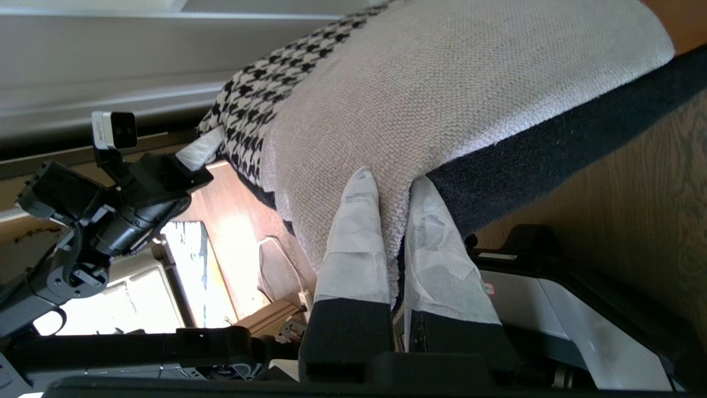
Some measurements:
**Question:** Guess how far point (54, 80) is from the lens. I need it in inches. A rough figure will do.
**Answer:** 18in.

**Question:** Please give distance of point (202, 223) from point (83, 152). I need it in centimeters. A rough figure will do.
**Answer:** 199cm.

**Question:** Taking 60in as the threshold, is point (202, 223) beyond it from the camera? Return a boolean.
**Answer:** True

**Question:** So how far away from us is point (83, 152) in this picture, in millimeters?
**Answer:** 602mm.

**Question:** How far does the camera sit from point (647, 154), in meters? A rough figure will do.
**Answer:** 0.59m.

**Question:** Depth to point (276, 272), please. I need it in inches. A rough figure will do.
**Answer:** 71in.

